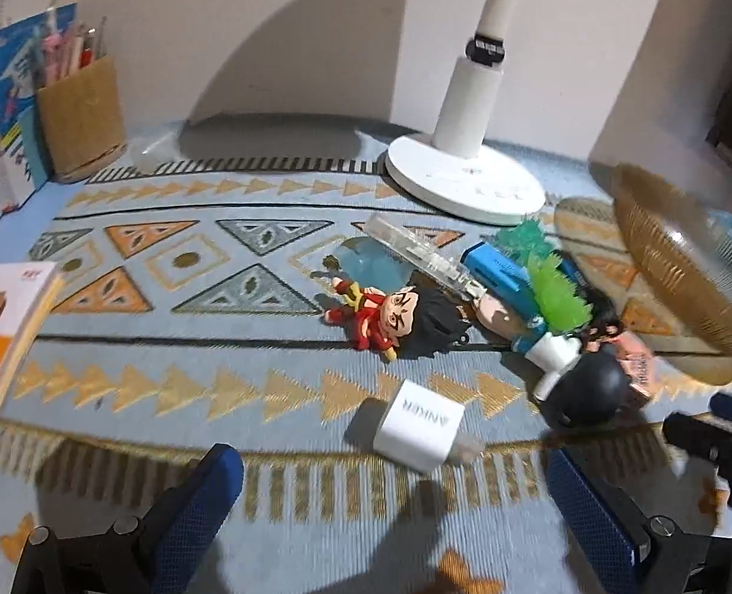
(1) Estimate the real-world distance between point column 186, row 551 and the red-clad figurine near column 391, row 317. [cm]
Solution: 13 centimeters
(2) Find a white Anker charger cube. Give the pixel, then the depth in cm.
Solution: column 418, row 424, 13 centimeters
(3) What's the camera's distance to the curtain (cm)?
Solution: There isn't a curtain in this view.
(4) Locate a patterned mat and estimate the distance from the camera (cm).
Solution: column 219, row 374, 17 centimeters
